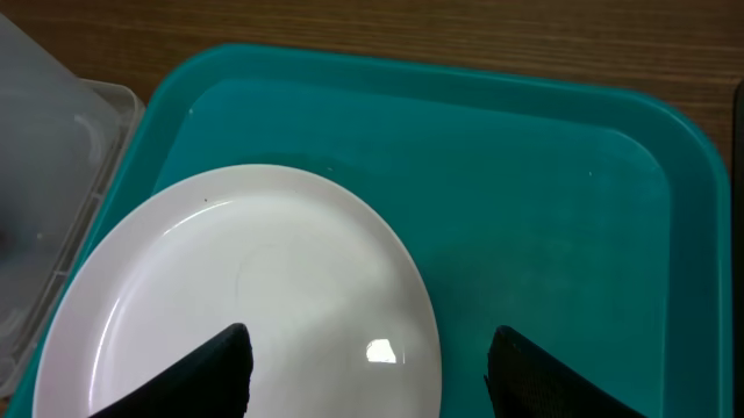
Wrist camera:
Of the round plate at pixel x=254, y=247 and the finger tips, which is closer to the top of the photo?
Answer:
the round plate at pixel x=254, y=247
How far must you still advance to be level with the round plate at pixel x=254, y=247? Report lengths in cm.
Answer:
9.8 cm
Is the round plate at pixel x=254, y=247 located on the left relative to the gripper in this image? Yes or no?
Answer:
yes
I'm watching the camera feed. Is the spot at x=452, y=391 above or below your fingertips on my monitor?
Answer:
below
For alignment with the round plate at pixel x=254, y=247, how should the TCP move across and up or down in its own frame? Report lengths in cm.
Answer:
6.0 cm to the left; 3.0 cm down
